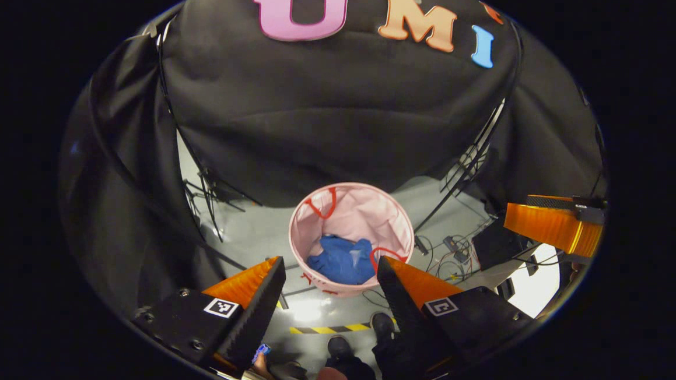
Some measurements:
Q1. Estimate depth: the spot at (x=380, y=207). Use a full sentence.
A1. The spot at (x=380, y=207) sits 606 millimetres from the camera.

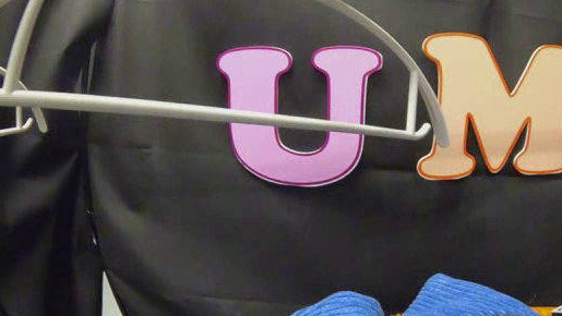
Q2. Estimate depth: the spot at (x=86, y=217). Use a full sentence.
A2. The spot at (x=86, y=217) sits 725 millimetres from the camera.

